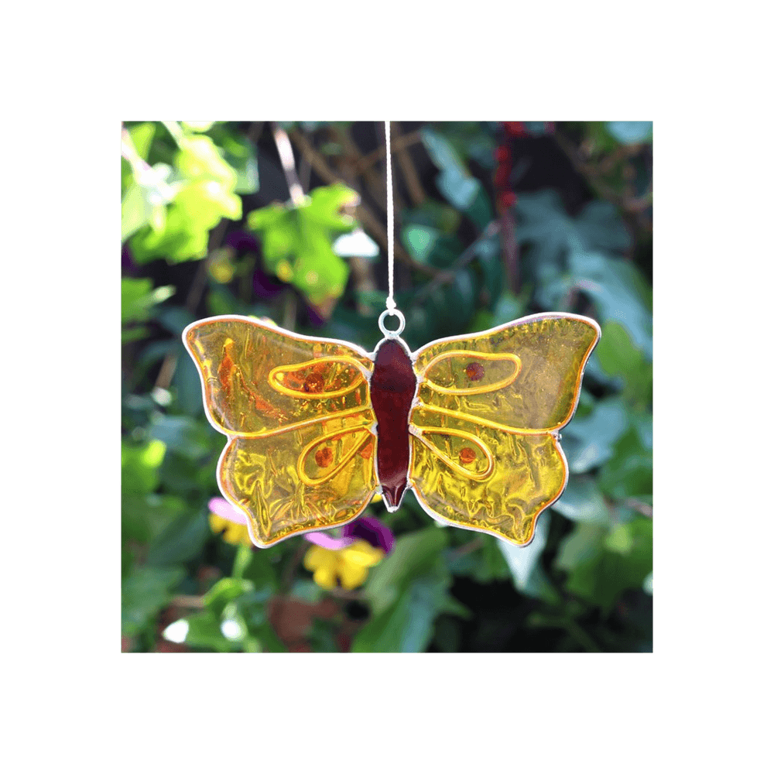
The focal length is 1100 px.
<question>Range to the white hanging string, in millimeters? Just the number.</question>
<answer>332</answer>
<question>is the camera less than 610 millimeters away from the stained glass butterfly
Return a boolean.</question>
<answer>true</answer>
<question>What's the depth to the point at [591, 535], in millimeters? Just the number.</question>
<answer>440</answer>
